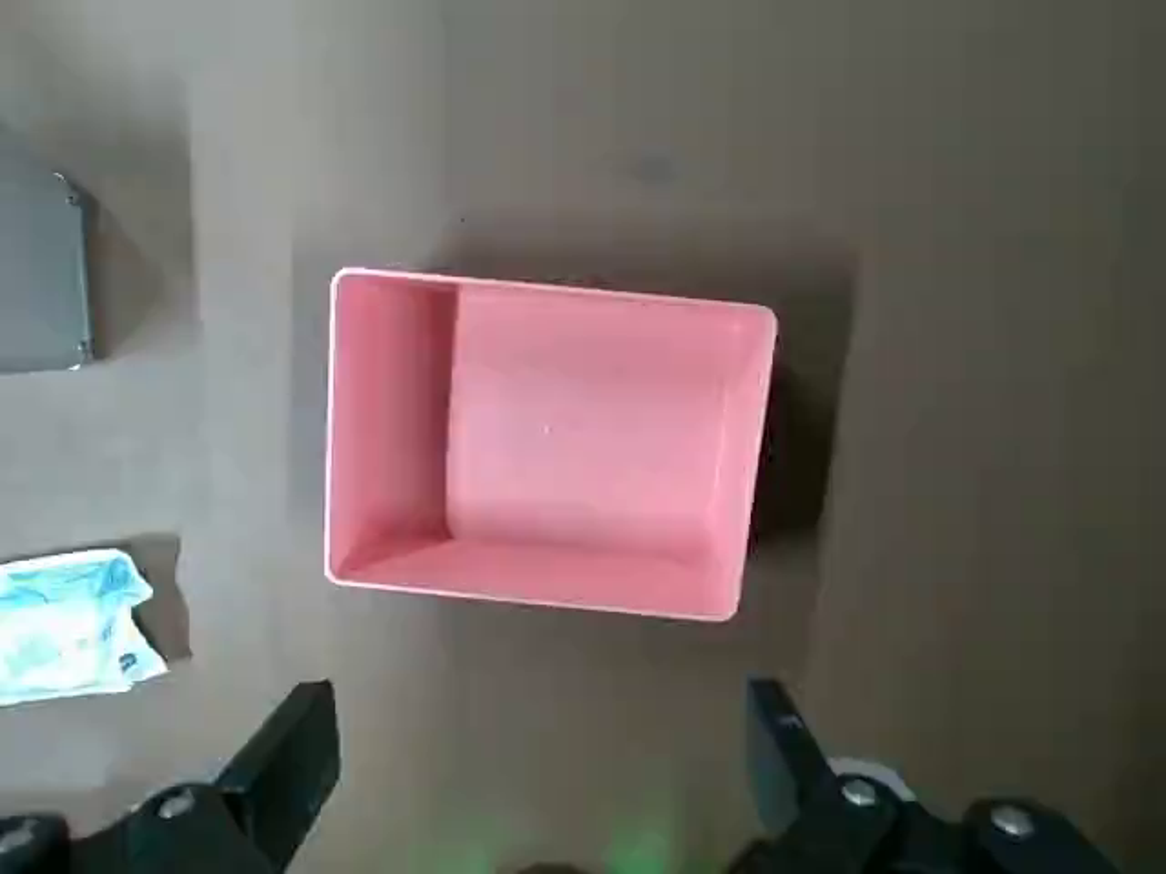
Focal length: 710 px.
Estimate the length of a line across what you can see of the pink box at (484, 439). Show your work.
True span ≈ 32.3 cm
Endpoints: (328, 425), (756, 464)
Span in the image = √((756 - 328)² + (464 - 425)²) = 430 px
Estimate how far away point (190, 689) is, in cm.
68.0
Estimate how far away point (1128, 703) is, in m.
0.66
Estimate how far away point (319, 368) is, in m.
0.62
